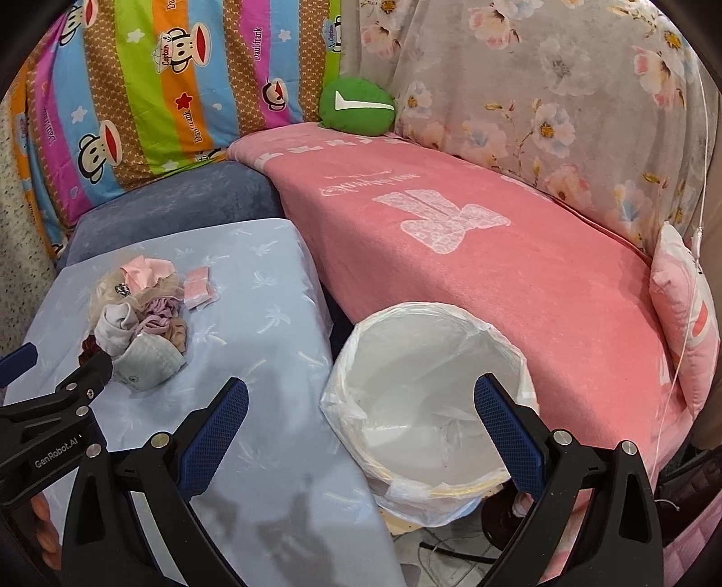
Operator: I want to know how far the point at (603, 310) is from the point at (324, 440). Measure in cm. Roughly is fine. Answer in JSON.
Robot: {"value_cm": 49}
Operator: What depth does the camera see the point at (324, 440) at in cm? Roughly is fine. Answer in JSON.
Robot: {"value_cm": 25}
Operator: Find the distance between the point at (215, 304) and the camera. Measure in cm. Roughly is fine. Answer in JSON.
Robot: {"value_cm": 36}
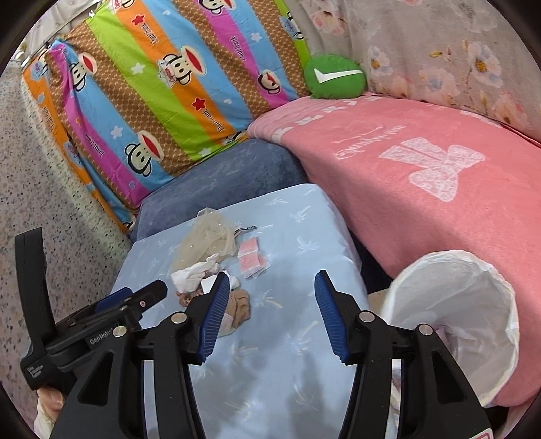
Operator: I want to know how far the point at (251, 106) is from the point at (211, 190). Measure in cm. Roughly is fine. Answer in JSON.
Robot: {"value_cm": 55}
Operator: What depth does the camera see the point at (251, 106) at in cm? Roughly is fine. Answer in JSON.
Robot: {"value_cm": 95}
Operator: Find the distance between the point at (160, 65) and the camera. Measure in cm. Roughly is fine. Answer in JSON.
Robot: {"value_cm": 62}
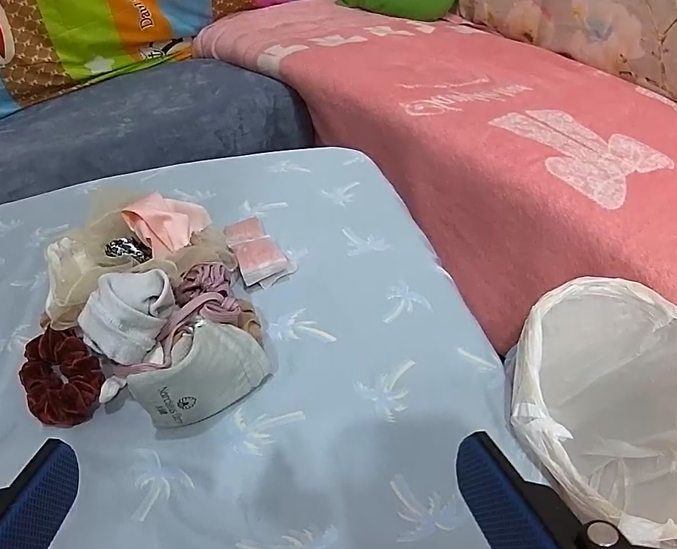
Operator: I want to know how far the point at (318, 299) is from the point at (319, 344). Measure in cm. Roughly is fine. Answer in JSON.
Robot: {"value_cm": 5}
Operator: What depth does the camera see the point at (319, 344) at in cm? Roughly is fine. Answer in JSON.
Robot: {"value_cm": 35}
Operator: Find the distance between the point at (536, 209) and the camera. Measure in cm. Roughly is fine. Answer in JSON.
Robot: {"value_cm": 48}
